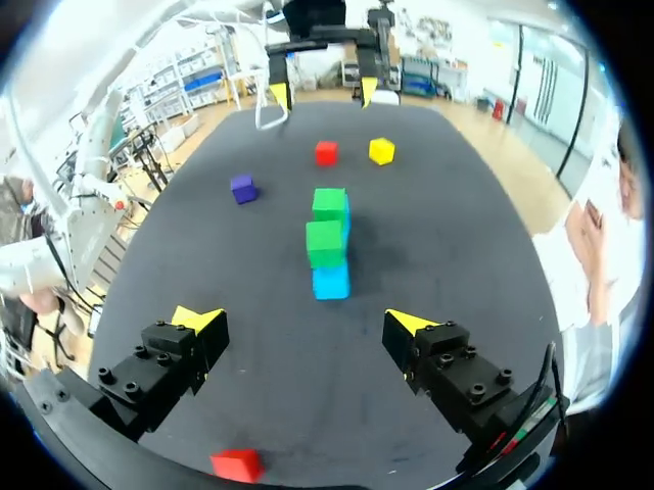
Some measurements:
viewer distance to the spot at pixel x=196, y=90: 3.169 m
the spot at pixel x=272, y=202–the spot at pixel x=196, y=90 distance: 4.723 m
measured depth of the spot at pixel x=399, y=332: 0.082 m
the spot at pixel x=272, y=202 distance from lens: 0.297 m
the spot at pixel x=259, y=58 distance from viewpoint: 2.196 m
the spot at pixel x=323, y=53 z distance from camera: 2.802 m
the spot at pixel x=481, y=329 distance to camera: 0.158 m
